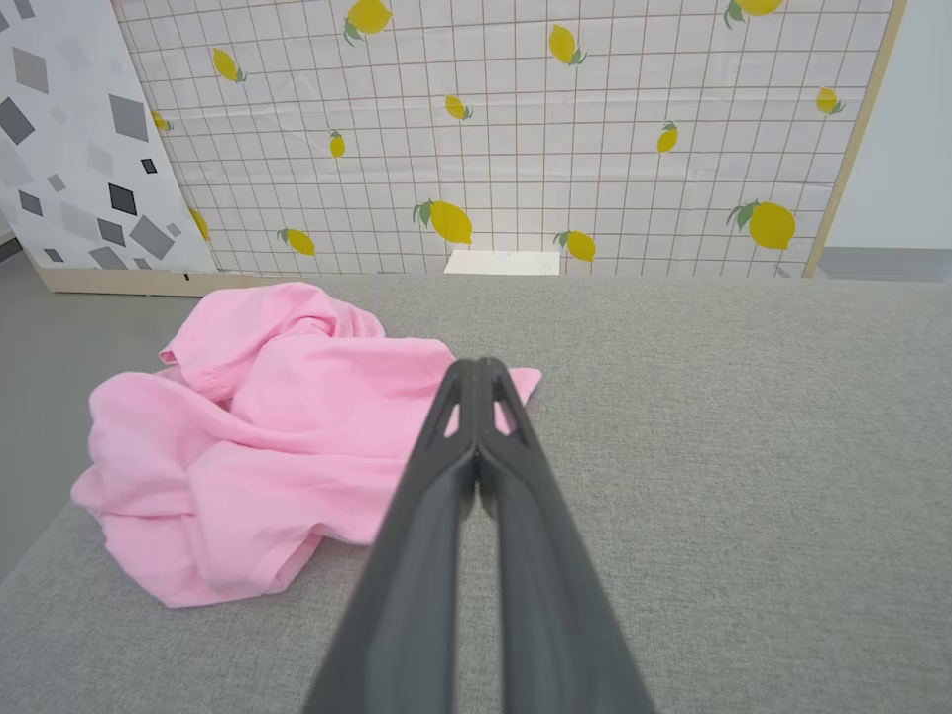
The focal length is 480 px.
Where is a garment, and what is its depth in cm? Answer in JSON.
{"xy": [249, 442], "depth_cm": 24.6}
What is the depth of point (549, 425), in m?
0.290
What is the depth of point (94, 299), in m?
1.240
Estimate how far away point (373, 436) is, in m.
0.260
